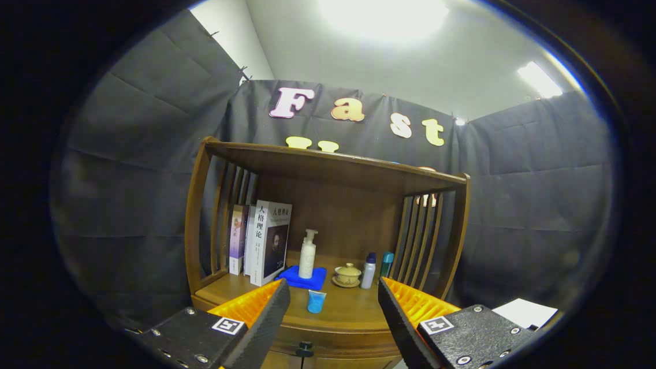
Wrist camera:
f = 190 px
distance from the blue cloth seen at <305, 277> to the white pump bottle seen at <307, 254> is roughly 0.084 meters
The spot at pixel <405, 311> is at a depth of 0.079 meters.
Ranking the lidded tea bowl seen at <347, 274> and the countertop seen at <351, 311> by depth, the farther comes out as the lidded tea bowl.
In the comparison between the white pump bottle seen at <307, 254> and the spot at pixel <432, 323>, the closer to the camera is the spot at pixel <432, 323>.
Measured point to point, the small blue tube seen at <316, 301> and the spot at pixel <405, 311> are 0.339 meters apart.
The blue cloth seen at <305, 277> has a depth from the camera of 0.497 meters.
